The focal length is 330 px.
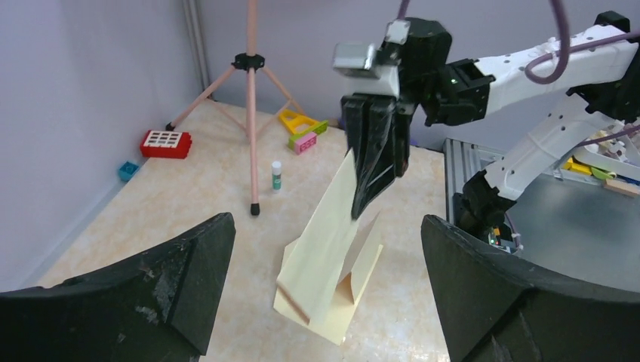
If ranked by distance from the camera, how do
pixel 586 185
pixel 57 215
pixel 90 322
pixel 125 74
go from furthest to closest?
pixel 586 185 → pixel 125 74 → pixel 57 215 → pixel 90 322

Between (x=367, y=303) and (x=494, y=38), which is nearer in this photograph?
(x=367, y=303)

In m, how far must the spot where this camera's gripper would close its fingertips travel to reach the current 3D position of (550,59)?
0.420

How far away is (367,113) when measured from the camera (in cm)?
34.6

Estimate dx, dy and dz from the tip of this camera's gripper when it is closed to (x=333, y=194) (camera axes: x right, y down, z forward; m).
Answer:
(0.007, -0.007, 0.152)

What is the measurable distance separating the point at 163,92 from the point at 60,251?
0.428 metres

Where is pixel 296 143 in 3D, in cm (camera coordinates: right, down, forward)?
(-7.1, -9.4, 81.7)

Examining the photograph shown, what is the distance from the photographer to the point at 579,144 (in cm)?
55.7

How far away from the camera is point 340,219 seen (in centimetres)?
32.4

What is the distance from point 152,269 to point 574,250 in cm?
87.0

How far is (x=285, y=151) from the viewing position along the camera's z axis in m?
0.834

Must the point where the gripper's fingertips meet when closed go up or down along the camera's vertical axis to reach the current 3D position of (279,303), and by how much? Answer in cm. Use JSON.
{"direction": "down", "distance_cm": 19.3}

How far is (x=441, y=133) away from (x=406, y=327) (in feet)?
1.875

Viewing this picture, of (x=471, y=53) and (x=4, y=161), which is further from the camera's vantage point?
(x=471, y=53)

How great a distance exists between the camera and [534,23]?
2.263ft

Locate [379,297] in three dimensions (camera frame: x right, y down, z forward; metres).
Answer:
(0.098, 0.212, 0.593)

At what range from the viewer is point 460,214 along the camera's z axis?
71.9cm

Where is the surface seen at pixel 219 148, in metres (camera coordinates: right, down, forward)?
(-0.265, -0.080, 0.814)

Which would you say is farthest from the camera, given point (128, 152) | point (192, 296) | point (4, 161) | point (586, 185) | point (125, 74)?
point (586, 185)

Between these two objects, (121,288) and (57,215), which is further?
(57,215)

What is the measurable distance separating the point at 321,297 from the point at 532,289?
0.837 feet

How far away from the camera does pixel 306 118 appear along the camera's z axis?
91.5cm

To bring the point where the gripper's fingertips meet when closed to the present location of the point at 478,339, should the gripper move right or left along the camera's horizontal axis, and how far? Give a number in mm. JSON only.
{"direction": "right", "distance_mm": 44}

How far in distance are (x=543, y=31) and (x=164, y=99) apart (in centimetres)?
89.8

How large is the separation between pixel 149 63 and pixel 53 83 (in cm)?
24.0

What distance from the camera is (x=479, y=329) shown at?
9.1 cm

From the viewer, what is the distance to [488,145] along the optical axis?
3.028 ft
